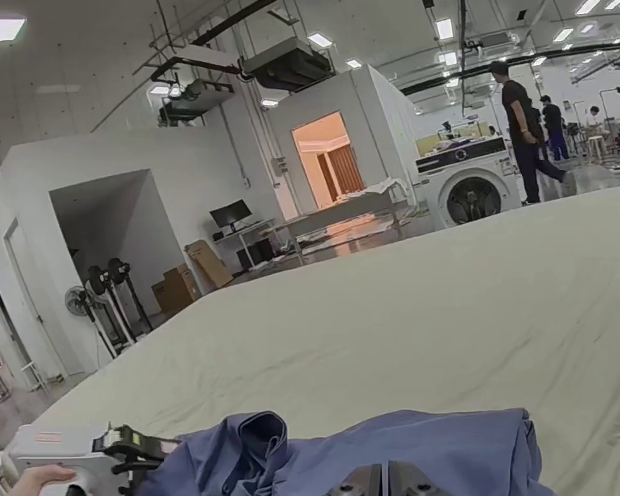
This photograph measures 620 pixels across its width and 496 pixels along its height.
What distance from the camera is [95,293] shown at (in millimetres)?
4114

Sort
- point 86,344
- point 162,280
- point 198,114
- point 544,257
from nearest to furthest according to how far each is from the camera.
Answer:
point 544,257, point 86,344, point 162,280, point 198,114

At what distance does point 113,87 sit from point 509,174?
29.459 ft

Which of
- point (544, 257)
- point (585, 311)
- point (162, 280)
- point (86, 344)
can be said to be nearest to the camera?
point (585, 311)

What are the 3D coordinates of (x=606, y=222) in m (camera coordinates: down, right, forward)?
(-0.090, 0.675, 0.653)

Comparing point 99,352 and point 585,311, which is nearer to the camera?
point 585,311

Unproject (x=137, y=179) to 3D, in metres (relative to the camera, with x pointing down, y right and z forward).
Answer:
(-1.252, -3.007, 5.954)

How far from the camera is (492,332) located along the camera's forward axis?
1.424ft

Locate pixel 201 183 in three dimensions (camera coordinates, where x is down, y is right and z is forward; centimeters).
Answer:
(-125.4, -208.0, 678.2)

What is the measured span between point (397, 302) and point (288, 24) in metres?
9.023

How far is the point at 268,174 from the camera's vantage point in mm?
7329

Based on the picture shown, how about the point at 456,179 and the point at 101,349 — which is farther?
the point at 101,349

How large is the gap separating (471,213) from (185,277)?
4799mm

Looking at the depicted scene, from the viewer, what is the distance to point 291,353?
64.3cm

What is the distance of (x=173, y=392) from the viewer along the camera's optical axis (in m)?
0.672

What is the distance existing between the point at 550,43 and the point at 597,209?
30.445 ft

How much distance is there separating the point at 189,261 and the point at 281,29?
20.031 feet

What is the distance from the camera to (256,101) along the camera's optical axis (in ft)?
24.219

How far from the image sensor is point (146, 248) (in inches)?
245.22

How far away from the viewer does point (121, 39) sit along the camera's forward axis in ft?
19.997

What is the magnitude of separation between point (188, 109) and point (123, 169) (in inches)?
79.95

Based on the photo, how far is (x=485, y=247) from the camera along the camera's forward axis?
807 millimetres

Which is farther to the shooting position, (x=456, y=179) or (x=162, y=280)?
(x=162, y=280)
